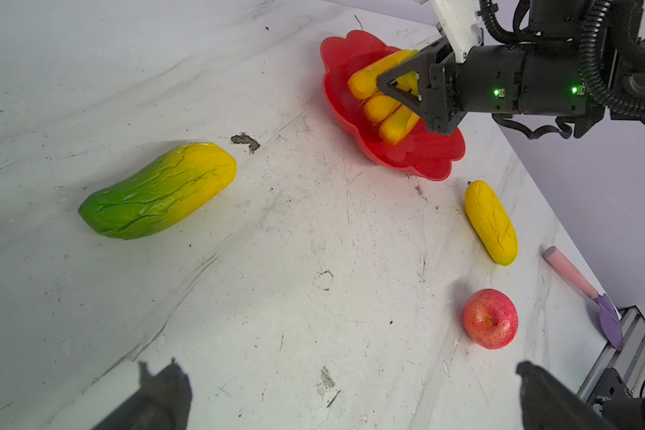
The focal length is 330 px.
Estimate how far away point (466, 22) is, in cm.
29.5
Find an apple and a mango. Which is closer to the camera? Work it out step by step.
Apple: at (491, 320), depth: about 37.9 cm
Mango: at (156, 197), depth: about 26.1 cm
Comparison: 26.1 < 37.9
Closer: mango
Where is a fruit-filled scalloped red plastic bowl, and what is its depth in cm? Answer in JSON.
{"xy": [426, 154], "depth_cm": 51.0}
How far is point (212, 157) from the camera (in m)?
0.300
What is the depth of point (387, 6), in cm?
73.0
